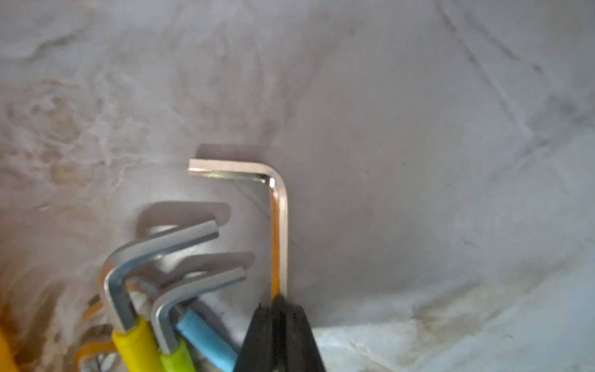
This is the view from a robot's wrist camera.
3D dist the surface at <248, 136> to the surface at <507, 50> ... 7 cm.
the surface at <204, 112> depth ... 7 cm.
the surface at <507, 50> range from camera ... 7 cm.
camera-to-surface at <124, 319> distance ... 8 cm.
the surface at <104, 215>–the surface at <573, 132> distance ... 14 cm.
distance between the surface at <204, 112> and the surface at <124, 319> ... 6 cm.
